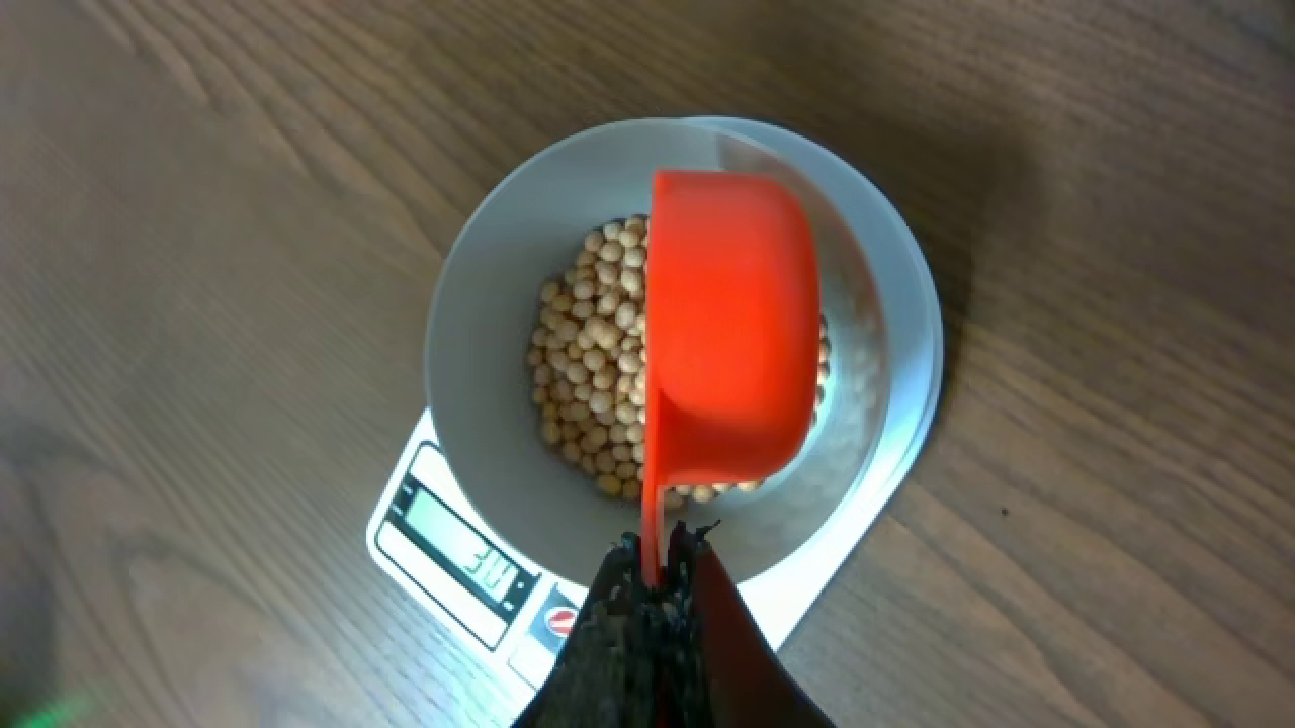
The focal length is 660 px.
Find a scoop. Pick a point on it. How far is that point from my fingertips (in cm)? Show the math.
Where the fingertips would meet: pixel (640, 601), depth: about 9.5 cm
Scoop: pixel (731, 263), depth: about 10.6 cm
Ahead = object depth - fingertip depth = 10.6 - 9.5 = 1.1 cm
Right of the fingertips: about 1.5 cm
Down from the fingertips: about -5.0 cm
Distance = sqrt(ahead^2 + right^2 + down^2) = sqrt(1.1^2 + 1.5^2 + (-5.0)^2) = 5.3 cm
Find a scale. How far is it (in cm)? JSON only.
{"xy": [500, 603], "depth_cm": 24.5}
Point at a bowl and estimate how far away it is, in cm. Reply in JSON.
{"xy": [581, 185], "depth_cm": 18.2}
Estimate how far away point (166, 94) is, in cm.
32.1
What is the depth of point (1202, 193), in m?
0.198
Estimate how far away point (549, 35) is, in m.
0.261
